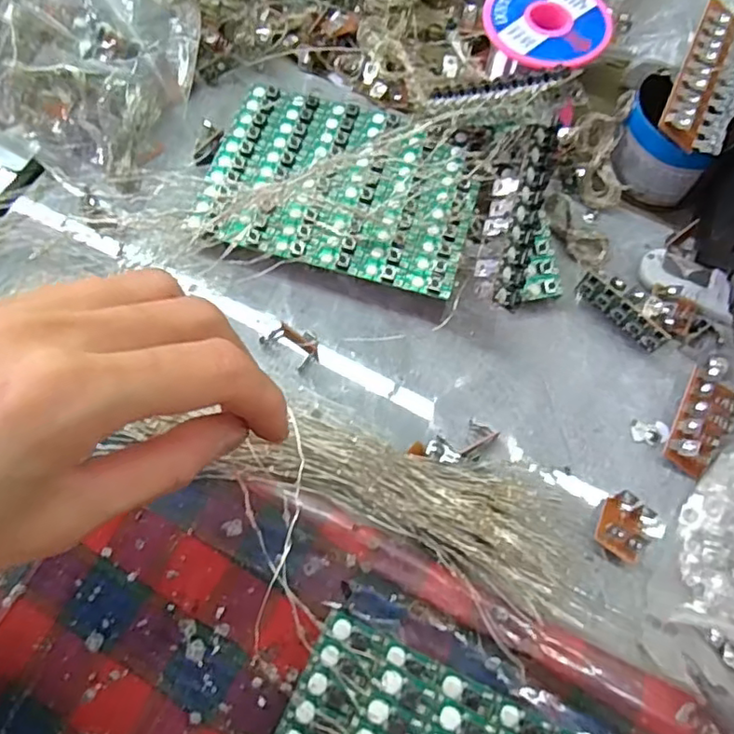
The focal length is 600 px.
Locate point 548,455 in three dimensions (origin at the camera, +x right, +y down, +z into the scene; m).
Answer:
(0.082, 0.039, 0.269)

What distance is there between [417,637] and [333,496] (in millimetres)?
63

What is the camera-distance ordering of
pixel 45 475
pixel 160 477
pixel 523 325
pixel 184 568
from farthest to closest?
pixel 523 325 → pixel 184 568 → pixel 160 477 → pixel 45 475

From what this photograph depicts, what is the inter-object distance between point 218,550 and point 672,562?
7.40 inches

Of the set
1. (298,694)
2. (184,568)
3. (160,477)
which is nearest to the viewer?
(160,477)

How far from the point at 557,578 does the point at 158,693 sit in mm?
156

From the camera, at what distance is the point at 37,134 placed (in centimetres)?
30.0

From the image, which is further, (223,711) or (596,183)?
(596,183)

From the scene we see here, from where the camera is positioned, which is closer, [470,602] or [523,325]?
[470,602]

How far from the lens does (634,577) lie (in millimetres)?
251

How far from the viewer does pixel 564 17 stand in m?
0.28

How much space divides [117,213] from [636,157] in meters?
0.26

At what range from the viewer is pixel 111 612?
244 mm

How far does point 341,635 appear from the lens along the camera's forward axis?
0.747ft

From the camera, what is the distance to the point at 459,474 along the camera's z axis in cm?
25.0

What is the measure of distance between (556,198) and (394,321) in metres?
0.10

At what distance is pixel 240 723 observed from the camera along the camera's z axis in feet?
0.76

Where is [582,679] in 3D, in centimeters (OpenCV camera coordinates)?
(8.3, 11.9, 23.4)

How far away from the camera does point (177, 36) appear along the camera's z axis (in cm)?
30.1

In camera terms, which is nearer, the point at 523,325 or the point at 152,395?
the point at 152,395

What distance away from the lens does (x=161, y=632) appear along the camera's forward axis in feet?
0.79

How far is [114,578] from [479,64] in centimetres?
30.8

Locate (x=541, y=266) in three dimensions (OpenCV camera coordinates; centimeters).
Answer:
(8.3, -4.8, 27.7)
